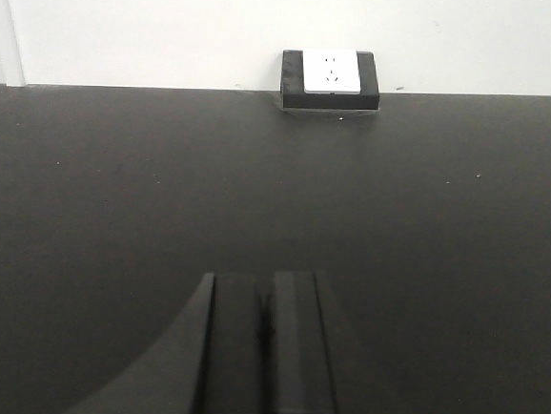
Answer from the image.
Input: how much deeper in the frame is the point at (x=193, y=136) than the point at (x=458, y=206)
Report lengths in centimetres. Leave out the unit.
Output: 12.5
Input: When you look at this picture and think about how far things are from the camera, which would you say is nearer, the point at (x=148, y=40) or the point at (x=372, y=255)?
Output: point at (x=372, y=255)
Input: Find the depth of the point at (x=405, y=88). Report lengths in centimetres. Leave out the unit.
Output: 78.7
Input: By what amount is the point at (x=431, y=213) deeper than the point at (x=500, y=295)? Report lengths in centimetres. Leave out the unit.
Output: 9.8
